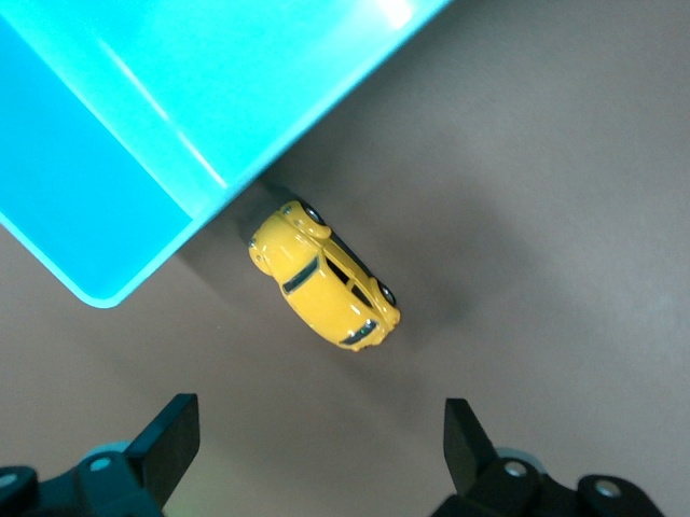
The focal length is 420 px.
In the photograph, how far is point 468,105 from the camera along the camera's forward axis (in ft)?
0.752

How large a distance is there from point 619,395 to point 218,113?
317 millimetres

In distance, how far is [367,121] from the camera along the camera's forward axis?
23.7cm

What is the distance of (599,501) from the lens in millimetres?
91

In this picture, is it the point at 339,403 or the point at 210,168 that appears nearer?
the point at 210,168

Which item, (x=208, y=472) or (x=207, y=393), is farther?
(x=208, y=472)

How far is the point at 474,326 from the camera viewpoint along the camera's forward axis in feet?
0.901

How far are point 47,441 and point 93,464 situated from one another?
1.088 ft

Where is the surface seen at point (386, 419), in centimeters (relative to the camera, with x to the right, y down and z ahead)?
(2.8, 11.6, 30.8)

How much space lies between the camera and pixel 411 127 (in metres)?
0.236

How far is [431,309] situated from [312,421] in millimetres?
129

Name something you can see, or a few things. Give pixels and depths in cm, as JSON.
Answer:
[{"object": "yellow beetle car", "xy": [323, 277], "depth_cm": 24.4}]

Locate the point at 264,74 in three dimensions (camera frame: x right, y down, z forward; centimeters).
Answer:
(-4.7, -10.6, 23.5)

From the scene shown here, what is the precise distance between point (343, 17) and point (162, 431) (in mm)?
211

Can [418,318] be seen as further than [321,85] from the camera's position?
Yes

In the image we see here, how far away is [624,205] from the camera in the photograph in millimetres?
238

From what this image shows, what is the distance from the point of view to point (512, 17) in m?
0.213

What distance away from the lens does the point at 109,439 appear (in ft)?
1.135
